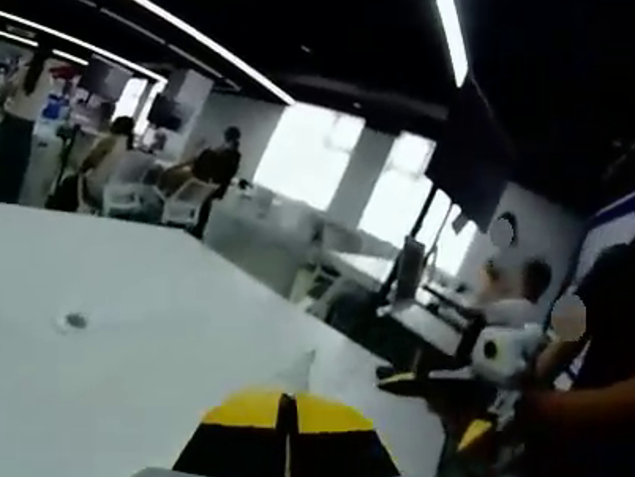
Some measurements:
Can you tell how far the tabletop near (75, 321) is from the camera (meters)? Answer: approx. 0.440 meters
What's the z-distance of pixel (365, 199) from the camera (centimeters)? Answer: approx. 508.0 centimeters
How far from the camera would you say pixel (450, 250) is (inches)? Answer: approx. 168.1 inches
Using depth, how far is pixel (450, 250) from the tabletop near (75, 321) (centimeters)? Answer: approx. 441.9 centimeters
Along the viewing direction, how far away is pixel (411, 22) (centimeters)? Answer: approx. 249.9 centimeters
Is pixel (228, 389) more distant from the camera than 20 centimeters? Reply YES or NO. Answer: YES
